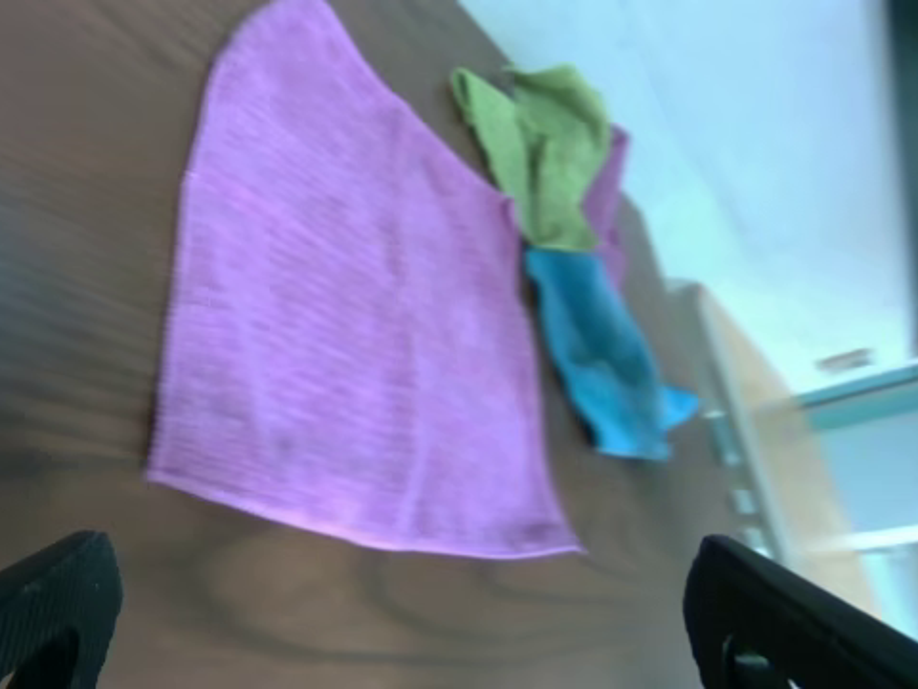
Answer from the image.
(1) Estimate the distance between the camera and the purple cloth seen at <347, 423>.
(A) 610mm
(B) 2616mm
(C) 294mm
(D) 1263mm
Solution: C
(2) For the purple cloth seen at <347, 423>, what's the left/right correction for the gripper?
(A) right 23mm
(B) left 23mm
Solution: B
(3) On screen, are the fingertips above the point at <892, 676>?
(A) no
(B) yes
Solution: B
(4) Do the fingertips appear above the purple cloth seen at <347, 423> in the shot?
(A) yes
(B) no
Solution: B
